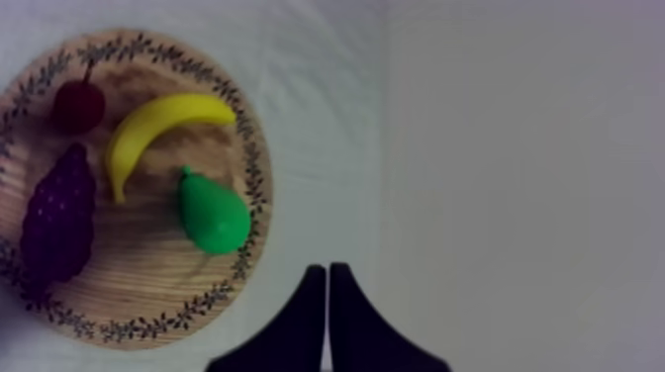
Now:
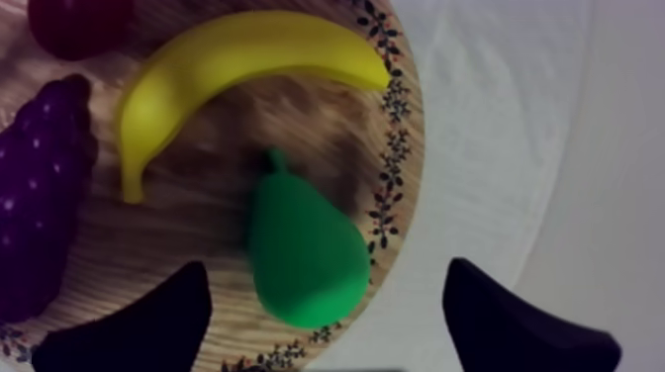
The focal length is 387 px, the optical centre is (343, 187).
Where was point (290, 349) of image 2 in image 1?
[222, 286]
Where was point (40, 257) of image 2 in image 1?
[82, 231]
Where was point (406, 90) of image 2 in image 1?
[248, 120]
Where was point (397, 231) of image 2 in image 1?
[265, 201]
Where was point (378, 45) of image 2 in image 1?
[227, 99]
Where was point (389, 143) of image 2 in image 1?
[246, 151]
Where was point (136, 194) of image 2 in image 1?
[122, 198]
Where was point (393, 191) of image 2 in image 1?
[256, 178]
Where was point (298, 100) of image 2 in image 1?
[192, 138]
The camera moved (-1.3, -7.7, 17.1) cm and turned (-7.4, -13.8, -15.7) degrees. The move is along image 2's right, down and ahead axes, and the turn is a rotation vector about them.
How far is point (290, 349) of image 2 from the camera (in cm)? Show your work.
Match in image 1: (222, 286)
Lens distortion: too large to triangulate
Depth by eye ≈ 22.9 cm
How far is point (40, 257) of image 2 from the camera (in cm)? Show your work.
Match in image 1: (82, 231)
Lens distortion: too large to triangulate
Depth by eye ≈ 11.8 cm
